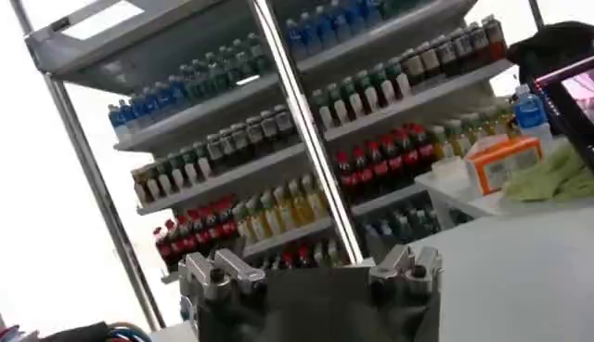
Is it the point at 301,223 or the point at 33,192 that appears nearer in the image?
the point at 301,223

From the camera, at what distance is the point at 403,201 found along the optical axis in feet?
4.907

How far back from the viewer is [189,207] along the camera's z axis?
1792 millimetres

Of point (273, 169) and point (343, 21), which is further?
point (273, 169)

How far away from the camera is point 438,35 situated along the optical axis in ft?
5.266

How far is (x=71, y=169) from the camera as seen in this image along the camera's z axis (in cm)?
223.7

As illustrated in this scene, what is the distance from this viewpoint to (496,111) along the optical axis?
1307 millimetres

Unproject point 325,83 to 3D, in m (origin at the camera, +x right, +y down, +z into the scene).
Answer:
(0.130, -0.492, 1.617)

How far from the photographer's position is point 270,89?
1515mm

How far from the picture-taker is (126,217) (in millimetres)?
2211

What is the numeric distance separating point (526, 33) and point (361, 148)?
3.812 ft

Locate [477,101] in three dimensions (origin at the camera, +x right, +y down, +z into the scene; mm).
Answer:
(938, -398, 1618)

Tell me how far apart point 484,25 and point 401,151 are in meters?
0.639

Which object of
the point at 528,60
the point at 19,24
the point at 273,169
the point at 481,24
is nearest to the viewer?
the point at 528,60

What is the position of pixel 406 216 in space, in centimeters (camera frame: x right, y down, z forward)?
(48.4, 17.7, 139.7)

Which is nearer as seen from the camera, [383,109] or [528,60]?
[528,60]

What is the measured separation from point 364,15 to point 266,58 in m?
0.485

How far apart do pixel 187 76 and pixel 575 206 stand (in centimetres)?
151.8

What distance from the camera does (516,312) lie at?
1.159ft

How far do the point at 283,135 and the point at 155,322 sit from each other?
175.4cm

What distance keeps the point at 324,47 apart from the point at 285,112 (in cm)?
34.9

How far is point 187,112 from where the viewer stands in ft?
4.781

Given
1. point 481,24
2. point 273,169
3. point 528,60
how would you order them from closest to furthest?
point 528,60 < point 481,24 < point 273,169
